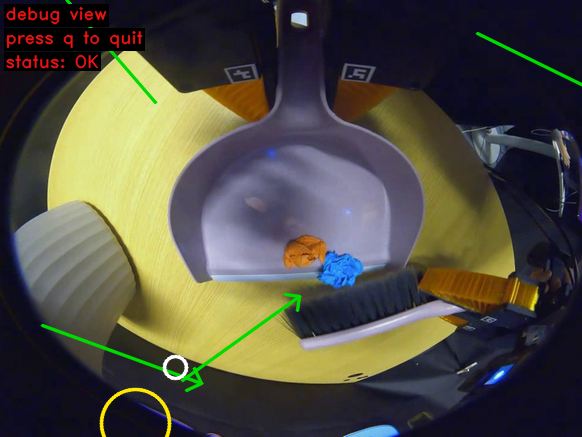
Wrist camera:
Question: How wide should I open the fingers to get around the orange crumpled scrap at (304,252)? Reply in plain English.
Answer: Looks like 3.8 cm.

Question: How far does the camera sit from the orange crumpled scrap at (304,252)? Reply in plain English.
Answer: Maybe 17.0 cm.

